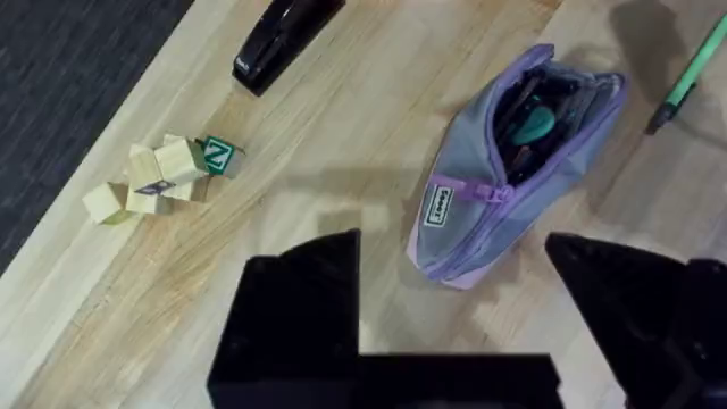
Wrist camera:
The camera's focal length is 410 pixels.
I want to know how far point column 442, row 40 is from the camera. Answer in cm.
41.1 cm
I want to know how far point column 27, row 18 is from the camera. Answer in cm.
137.3 cm
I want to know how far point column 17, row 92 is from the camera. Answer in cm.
136.6 cm
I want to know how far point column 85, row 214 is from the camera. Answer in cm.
42.0 cm
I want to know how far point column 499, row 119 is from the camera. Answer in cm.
36.9 cm
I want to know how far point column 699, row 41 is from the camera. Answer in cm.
39.7 cm
